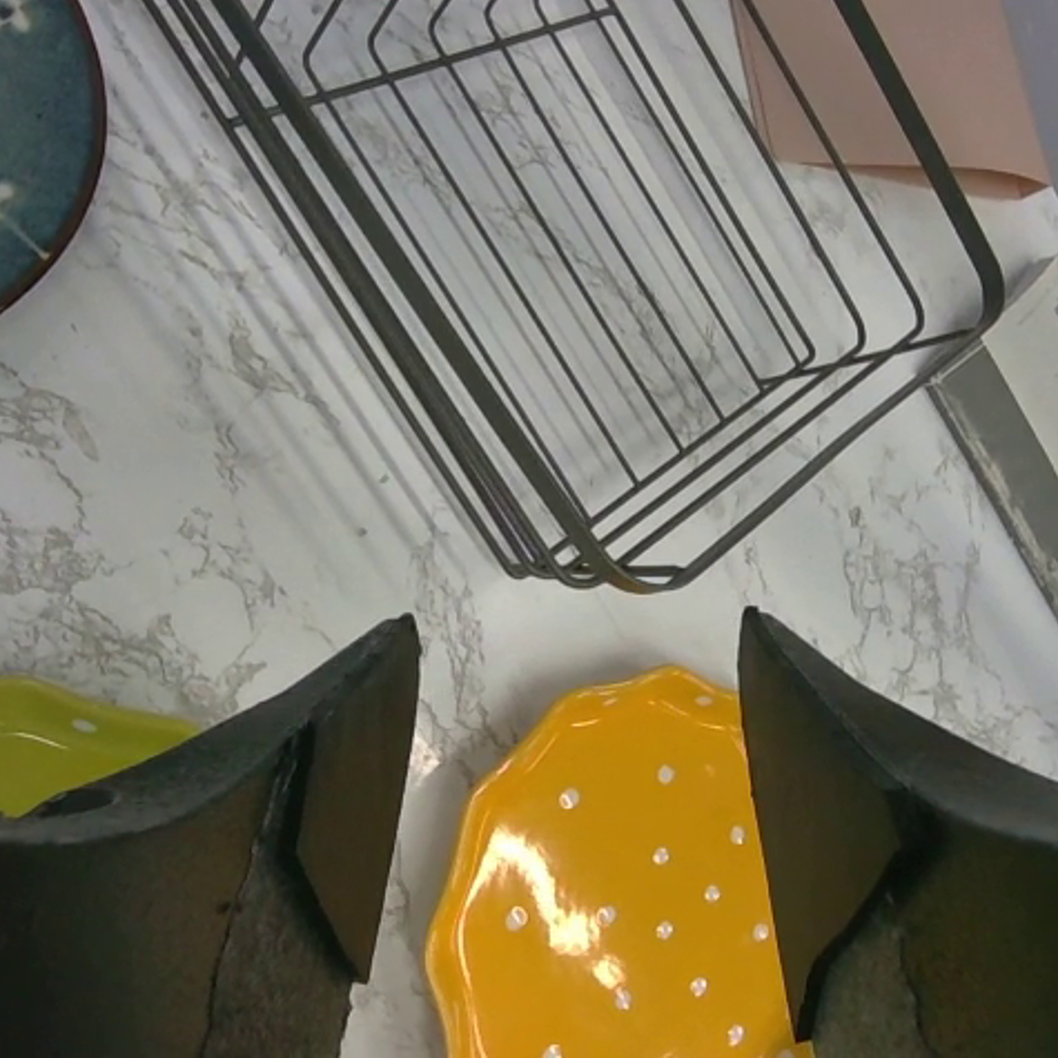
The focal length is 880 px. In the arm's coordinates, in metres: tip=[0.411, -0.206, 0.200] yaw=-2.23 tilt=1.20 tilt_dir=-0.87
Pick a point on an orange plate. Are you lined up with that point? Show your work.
Orange plate: at (629, 880)
Spot straight below the gripper: (328, 703)
Offset right in the image ≈ 0.121 m
Offset up in the image ≈ -0.065 m
Image right, in the arm's axes = (cos(yaw), sin(yaw)) = (cos(-2.23), sin(-2.23)) = (-0.612, -0.790)
Image up, in the arm's axes = (-sin(yaw), cos(yaw)) = (0.790, -0.612)
Move = offset right * image right + offset up * image up = 0.121 * (-0.612, -0.790) + (-0.065) * (0.790, -0.612) = (-0.125, -0.056) m
Target = tip + move = (0.411, -0.206) + (-0.125, -0.056) = (0.286, -0.262) m
Length of the move = sqrt((-0.125)^2 + (-0.056)^2) = 0.137 m
Lined up (within 0.02 m)? 0.137 >= 0.02, so no
